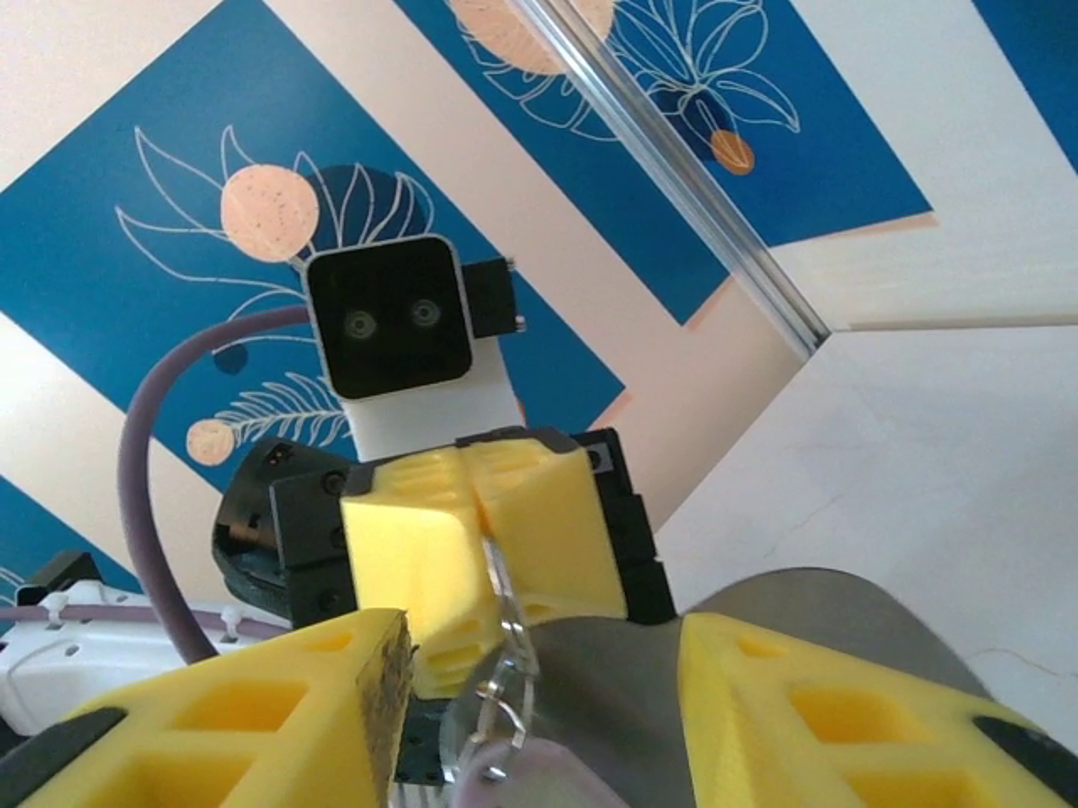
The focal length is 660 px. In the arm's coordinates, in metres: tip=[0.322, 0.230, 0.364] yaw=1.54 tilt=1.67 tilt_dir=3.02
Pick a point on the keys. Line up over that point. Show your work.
Keys: at (489, 716)
Spot straight below the gripper: below the picture
Offset right in the picture ≈ -0.016 m
Offset up in the picture ≈ 0.001 m
Picture right, in the arm's axes = (cos(yaw), sin(yaw)) = (cos(1.54), sin(1.54)) = (0.031, 1.000)
Picture up, in the arm's axes = (-sin(yaw), cos(yaw)) = (-1.000, 0.031)
Move = offset right * picture right + offset up * picture up = -0.016 * (0.031, 1.000) + 0.001 * (-1.000, 0.031) = (-0.001, -0.016) m
Goal = tip + move = (0.322, 0.230) + (-0.001, -0.016) = (0.321, 0.214) m
Distance to move = sqrt((-0.001)^2 + (-0.016)^2) = 0.016 m
Already lined up (within 0.02 m)? 0.016 < 0.02, so yes
